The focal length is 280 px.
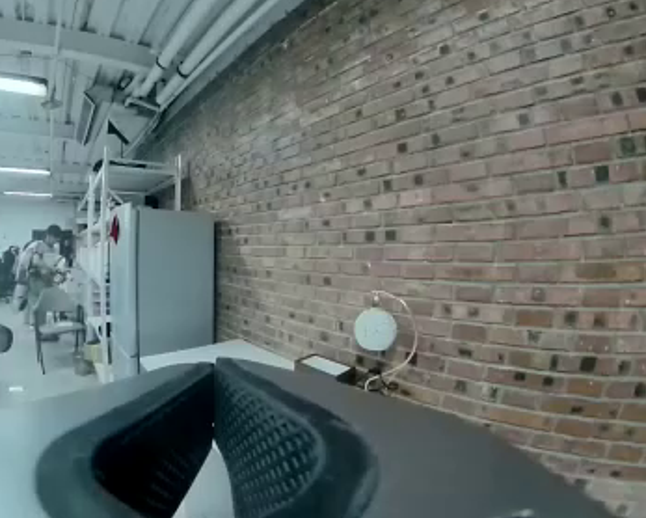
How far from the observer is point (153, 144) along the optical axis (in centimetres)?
249.5

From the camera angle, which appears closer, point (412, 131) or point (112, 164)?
point (412, 131)

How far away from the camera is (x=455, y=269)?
91.9 centimetres

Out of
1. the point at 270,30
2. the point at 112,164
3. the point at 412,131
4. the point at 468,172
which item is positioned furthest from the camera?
the point at 112,164

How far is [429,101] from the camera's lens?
2.981 ft

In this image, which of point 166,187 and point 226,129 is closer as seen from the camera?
point 226,129

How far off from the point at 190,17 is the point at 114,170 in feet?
4.00

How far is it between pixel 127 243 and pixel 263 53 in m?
1.35

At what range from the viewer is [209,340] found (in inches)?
64.21

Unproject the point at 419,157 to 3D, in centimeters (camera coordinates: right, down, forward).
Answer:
(33.8, -32.7, 95.6)

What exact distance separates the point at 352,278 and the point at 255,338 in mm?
689

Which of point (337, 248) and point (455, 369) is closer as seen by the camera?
point (455, 369)

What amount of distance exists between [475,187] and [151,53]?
2.34m

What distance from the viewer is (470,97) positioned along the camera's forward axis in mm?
830

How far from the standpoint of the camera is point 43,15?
0.84 m

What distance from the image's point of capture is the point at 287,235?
1.35 metres

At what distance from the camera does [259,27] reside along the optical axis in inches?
52.03

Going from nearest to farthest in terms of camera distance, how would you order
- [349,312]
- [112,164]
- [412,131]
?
[412,131] → [349,312] → [112,164]

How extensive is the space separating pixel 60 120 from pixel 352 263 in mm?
3831

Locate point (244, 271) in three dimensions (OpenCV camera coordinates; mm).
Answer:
(-429, 74, 1555)

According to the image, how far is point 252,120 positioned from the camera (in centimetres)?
146.3

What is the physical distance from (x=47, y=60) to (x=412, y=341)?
10.589 ft

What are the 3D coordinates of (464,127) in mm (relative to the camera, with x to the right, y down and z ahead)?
(464, -386, 855)
